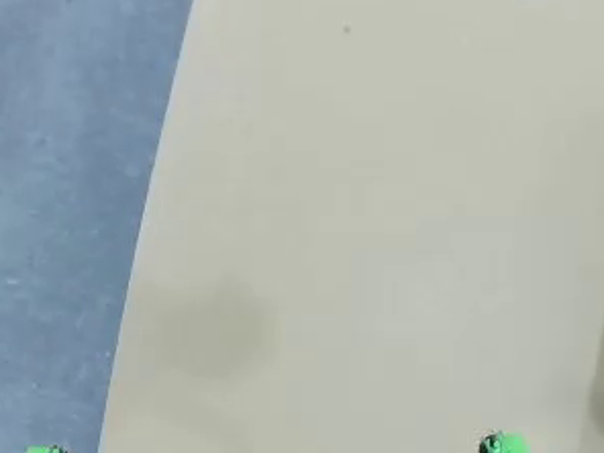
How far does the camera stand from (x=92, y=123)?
3.881 feet

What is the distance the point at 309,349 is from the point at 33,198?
3.087 ft

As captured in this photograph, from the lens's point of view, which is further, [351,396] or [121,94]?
[121,94]

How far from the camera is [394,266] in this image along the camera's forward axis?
1.185ft

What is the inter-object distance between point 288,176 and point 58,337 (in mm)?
934

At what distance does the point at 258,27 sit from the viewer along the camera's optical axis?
356 millimetres

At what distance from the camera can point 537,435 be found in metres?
0.366

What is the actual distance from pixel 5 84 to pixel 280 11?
0.969m

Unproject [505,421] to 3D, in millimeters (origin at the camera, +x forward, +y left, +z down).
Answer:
(365, -105, 100)

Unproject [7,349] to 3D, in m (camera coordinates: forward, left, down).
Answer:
(1.174, 0.498, 0.204)

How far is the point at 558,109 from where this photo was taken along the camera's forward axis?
367 millimetres

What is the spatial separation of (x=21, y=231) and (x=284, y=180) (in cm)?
93.9

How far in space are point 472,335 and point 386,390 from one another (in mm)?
51

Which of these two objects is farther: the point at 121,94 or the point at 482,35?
the point at 121,94

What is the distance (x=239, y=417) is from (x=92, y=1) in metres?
1.009

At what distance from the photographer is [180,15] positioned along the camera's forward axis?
1.187 m

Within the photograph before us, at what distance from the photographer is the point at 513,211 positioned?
36.5 centimetres

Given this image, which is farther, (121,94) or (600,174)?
(121,94)

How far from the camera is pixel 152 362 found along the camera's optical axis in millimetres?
353

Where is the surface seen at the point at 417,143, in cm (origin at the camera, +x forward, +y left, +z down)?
(36.2, -5.7, -4.1)

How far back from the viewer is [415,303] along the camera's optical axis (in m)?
0.362
